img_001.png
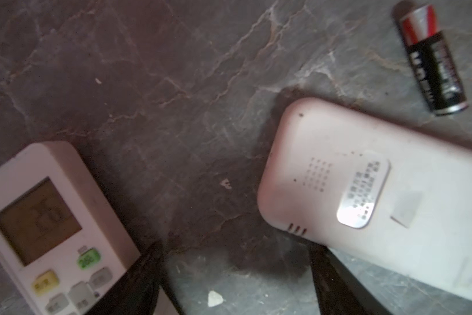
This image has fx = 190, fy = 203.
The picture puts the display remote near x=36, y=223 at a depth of 0.090 m.
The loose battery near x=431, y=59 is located 0.115 m from the end effector's fingertips.
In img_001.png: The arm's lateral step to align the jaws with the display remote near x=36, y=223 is 0.091 m left.
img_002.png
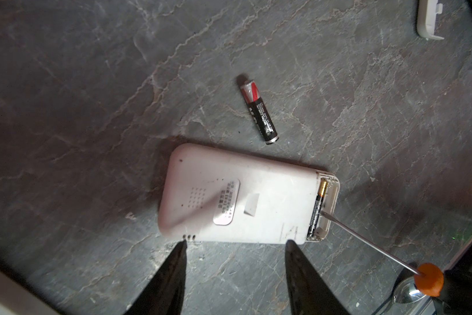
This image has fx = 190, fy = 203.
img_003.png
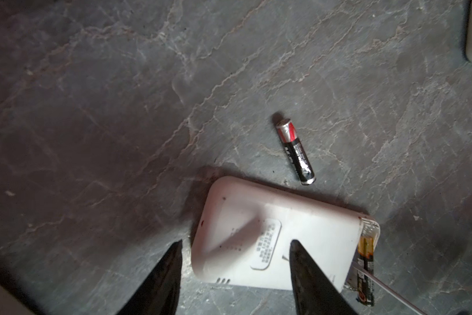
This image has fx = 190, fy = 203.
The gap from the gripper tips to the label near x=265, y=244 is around 0.027 m.
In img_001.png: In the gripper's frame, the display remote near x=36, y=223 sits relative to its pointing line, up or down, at 0.015 m up.
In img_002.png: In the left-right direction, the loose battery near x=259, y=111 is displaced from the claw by 0.017 m right.
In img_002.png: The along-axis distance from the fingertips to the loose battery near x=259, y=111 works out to 0.061 m.
